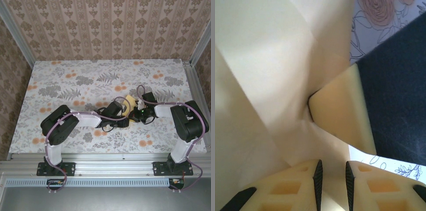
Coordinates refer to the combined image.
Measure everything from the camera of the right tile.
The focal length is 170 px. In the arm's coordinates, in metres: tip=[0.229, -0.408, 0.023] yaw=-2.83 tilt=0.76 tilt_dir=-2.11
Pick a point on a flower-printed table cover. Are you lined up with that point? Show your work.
Flower-printed table cover: pixel (376, 19)
Where the gripper would land, going straight down: (327, 164)
Offset right in the image ≈ 0.041 m
Offset up in the image ≈ 0.096 m
Image right, in the arm's axes = (cos(yaw), sin(yaw)) = (cos(-2.83), sin(-2.83)) = (-0.952, -0.307)
Image up, in the arm's axes = (-sin(yaw), cos(yaw)) = (0.307, -0.952)
Move = offset right × image right + offset up × image up = 0.041 × (-0.952, -0.307) + 0.096 × (0.307, -0.952) = (-0.010, -0.104) m
Goal = tip + move = (0.229, -0.408) + (-0.010, -0.104) = (0.219, -0.512) m
Distance to move = √((-0.010)² + (-0.104)²) = 0.104 m
Lined up (within 0.02 m)? 0.104 ≥ 0.02, so no
